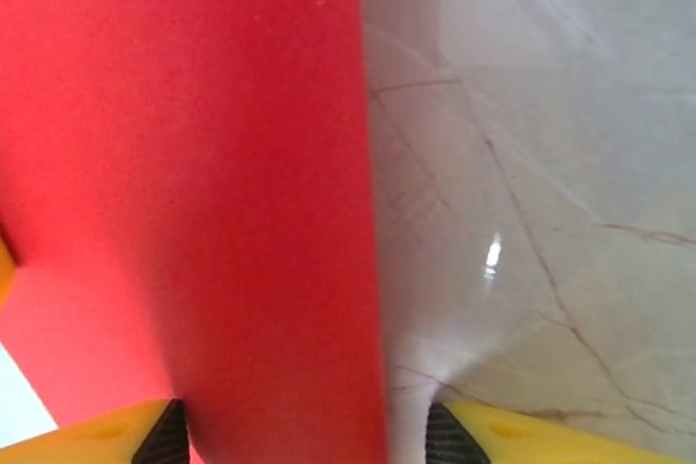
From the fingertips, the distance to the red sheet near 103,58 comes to 65 mm.
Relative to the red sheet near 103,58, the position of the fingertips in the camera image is lower.
